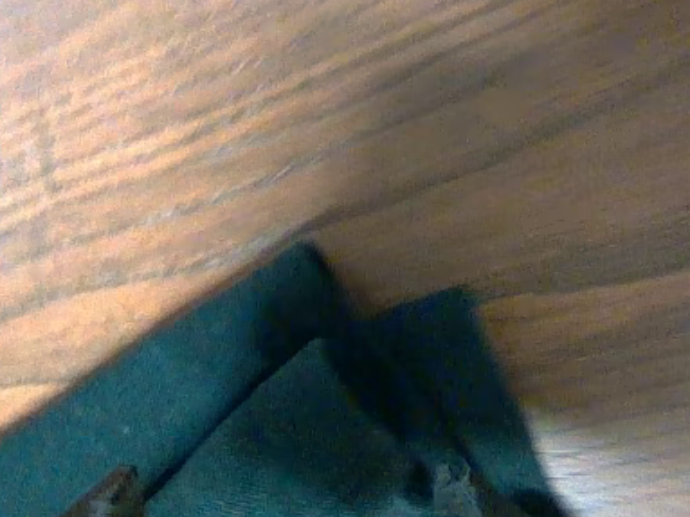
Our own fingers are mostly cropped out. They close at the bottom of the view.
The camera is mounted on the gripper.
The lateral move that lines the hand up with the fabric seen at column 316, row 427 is 7 millimetres right.
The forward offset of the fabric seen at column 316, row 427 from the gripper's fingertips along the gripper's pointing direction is 43 millimetres.
